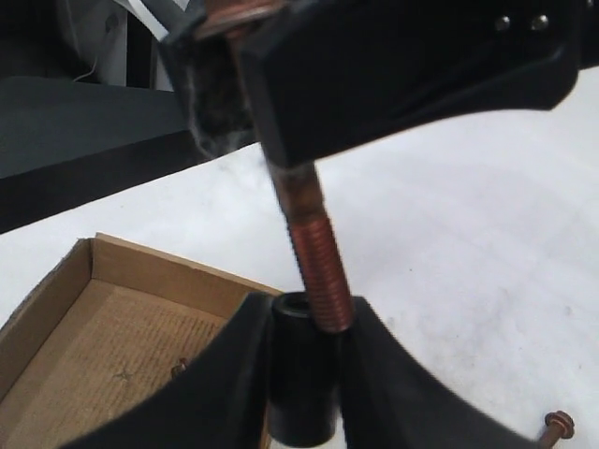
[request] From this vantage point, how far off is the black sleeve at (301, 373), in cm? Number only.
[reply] 10.4
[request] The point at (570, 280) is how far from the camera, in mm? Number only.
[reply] 458
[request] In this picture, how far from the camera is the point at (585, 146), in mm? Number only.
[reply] 647
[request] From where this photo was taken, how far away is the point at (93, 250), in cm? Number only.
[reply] 31.7
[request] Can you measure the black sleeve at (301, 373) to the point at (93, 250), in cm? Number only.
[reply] 25.6
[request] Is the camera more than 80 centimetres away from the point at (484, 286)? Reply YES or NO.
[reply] NO
